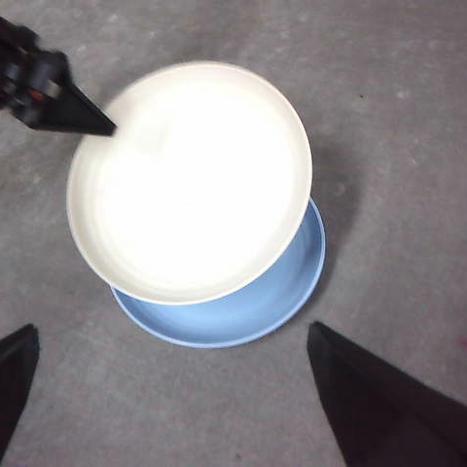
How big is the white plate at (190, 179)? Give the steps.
Physical size ≈ 19.7 cm
Edges: (115, 287), (266, 81)
Apparent size = √((266 - 115)² + (287 - 81)²) = 255 px
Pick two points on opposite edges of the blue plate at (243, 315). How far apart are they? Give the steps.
Physical size ≈ 16.4 cm
Edges: (146, 329), (325, 253)
Apparent size = √((325 - 146)² + (329 - 253)²) = 194 px
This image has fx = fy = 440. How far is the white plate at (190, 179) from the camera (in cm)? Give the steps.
Depth = focal length × physical size / apparent size = 440 × 19.7 / 255 = 34.0 cm
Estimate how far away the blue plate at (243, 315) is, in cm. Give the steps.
Depth = focal length × physical size / apparent size = 440 × 16.4 / 194 = 37.2 cm
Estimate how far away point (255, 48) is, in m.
0.553
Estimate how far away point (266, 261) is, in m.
0.325
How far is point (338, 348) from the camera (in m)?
0.104
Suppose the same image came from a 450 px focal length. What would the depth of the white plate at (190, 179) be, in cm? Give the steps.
Depth = focal length × physical size / apparent size = 450 × 19.7 / 255 = 34.8 cm
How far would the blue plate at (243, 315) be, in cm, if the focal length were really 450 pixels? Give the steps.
Depth = focal length × physical size / apparent size = 450 × 16.4 / 194 = 38.0 cm
